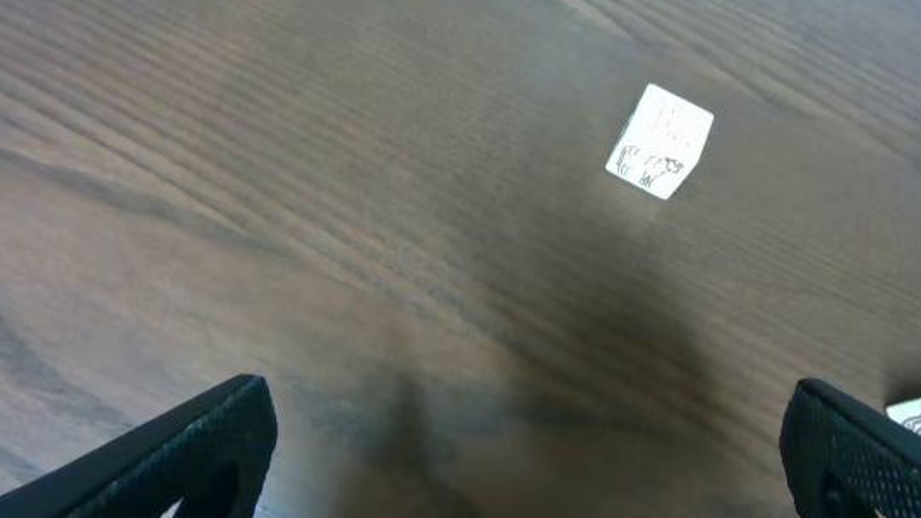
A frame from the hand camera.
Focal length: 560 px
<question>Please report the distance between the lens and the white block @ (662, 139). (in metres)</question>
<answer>Its depth is about 0.218 m.</answer>
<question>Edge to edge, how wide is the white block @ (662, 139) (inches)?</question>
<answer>Looks like 1.2 in.</answer>
